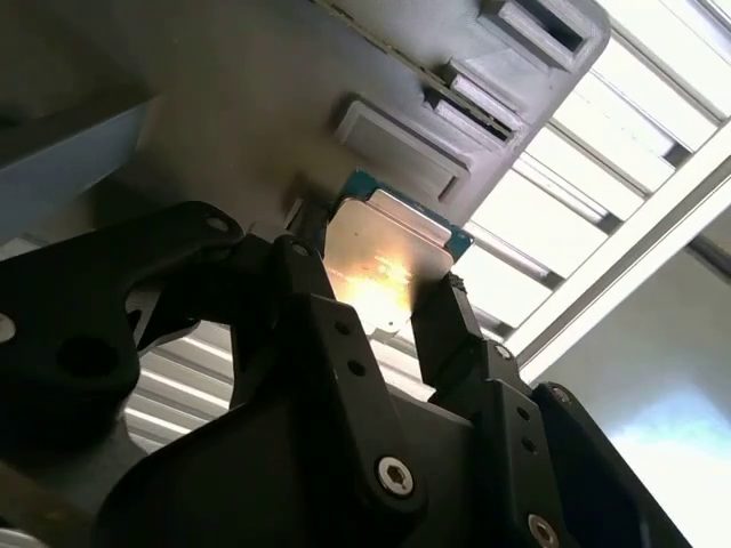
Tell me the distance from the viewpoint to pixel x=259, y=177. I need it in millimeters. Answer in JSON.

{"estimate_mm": 201}

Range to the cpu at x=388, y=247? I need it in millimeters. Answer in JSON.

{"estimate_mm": 139}

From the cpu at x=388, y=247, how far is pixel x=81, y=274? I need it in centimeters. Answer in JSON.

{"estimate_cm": 8.6}

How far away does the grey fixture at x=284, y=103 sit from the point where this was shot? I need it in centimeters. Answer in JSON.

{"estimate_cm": 18.5}

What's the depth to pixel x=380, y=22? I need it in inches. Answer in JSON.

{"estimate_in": 6.7}

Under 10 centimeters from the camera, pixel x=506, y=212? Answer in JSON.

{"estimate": false}

